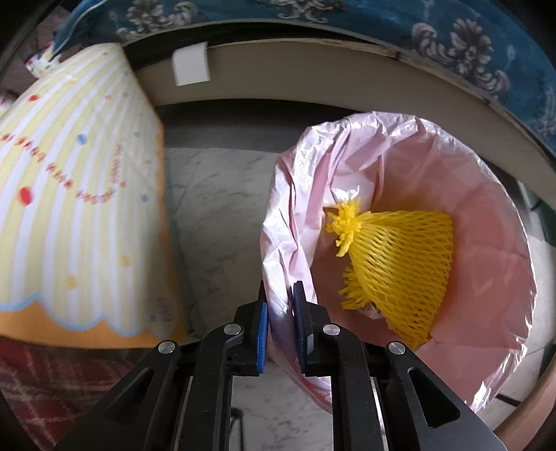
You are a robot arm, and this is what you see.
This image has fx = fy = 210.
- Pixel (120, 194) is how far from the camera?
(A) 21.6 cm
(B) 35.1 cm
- A
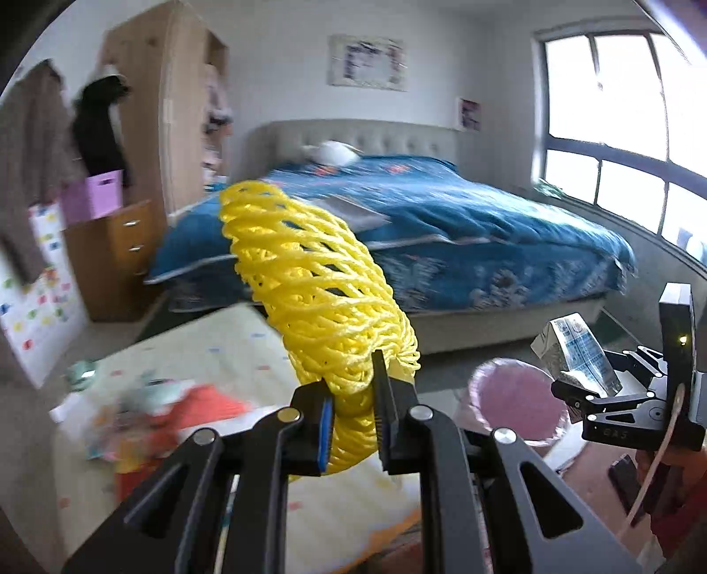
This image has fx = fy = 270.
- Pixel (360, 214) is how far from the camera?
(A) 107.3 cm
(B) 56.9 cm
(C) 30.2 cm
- B
